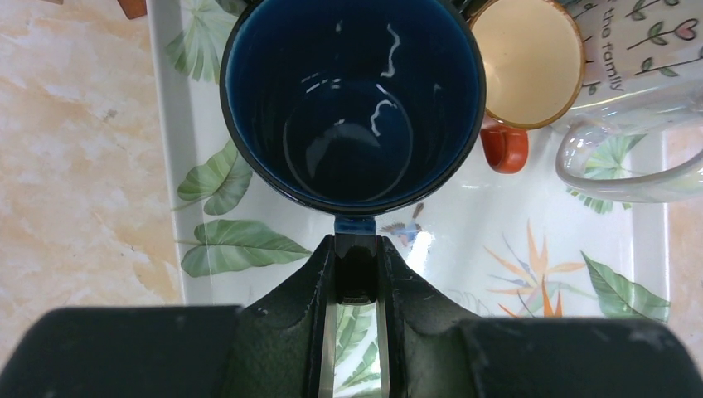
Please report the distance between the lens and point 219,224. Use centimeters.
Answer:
20.2 centimeters
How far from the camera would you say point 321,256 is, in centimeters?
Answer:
11.7 centimeters
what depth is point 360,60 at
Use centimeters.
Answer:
14.4 centimeters
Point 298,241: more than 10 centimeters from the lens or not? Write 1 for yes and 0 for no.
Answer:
1
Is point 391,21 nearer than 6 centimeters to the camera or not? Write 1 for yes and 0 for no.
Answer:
0
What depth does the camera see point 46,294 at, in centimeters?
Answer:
19.5 centimeters
